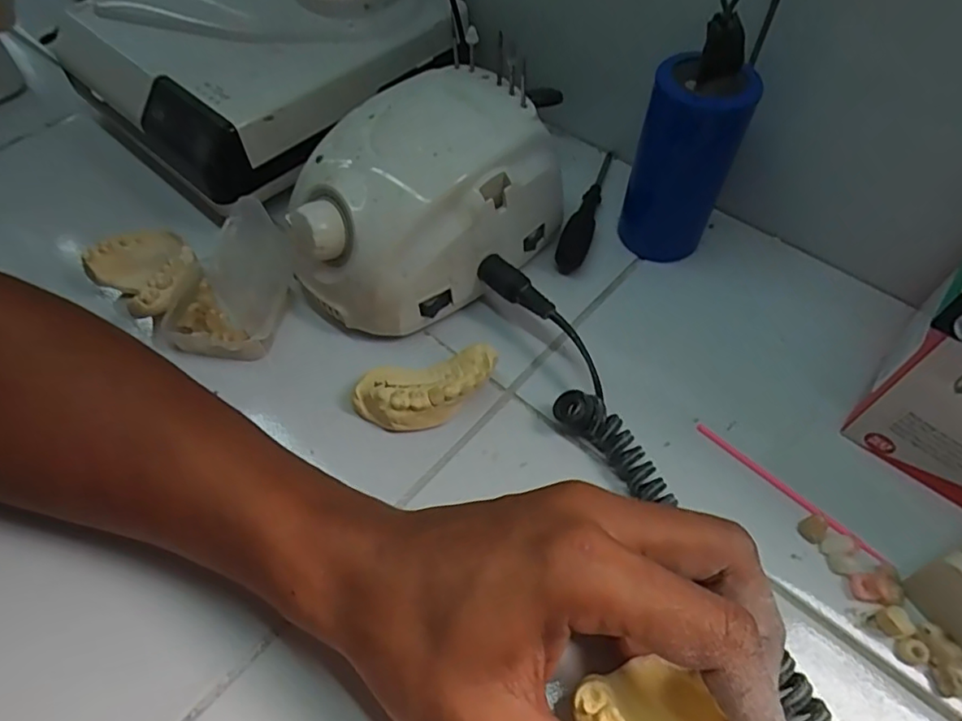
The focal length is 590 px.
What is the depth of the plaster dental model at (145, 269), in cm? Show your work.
Opposite edges: (81, 260), (196, 260)
Physical span ≈ 6.1 cm
Span in the image = 196 - 81 = 115 px
Depth = focal length · physical span / span in the image = 590 · 6.1 / 115 = 31.3 cm
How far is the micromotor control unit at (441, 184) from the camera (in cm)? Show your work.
Opposite edges: (299, 281), (540, 120)
Physical span ≈ 15.5 cm
Span in the image = √((540 - 299)² + (281 - 120)²) = 290 px
Depth = focal length · physical span / span in the image = 590 · 15.5 / 290 = 31.5 cm
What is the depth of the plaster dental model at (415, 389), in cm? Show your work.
Opposite edges: (351, 401), (494, 365)
Physical span ≈ 7.3 cm
Span in the image = √((494 - 351)² + (401 - 365)²) = 147 px
Depth = focal length · physical span / span in the image = 590 · 7.3 / 147 = 29.3 cm
